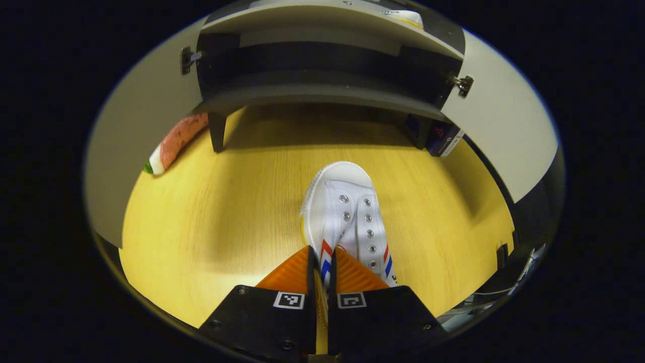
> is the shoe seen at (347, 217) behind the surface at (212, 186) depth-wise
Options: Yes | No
No
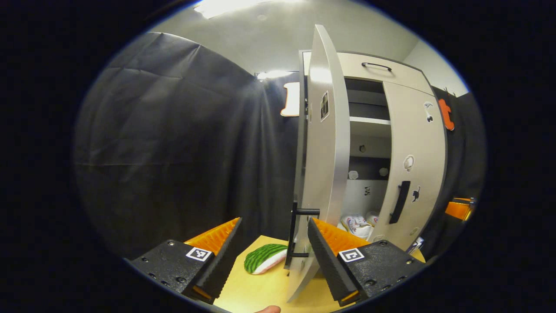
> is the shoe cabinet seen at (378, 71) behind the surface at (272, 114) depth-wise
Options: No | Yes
No
